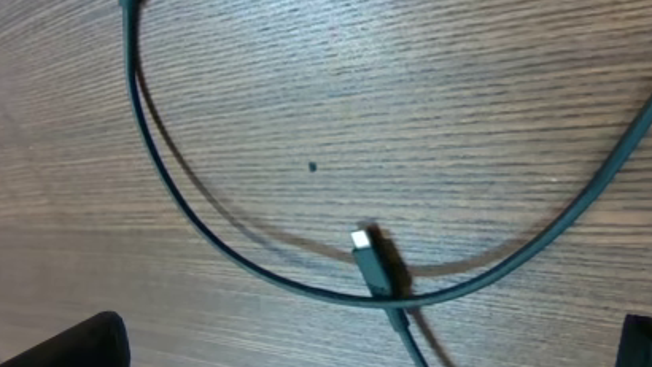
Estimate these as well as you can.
Is the spot at pixel (3,247) more than 30 centimeters from where the picture was taken? Reply YES or NO.
YES
how much further is the spot at pixel (212,302) than the spot at pixel (396,328) from the cam
Just about 7.0 centimeters.
am i right that the spot at pixel (512,329) is further from camera than the spot at pixel (598,223)
Reply YES or NO.
YES
Depth to the spot at pixel (255,104), please.
Estimated at 19.3 centimeters.
how about the spot at pixel (574,321), is it farther than 9 centimeters from the camera
Reply YES or NO.
YES
Straight-line distance, the spot at pixel (574,321) to the spot at pixel (255,104)?
Looks like 13.2 centimeters.
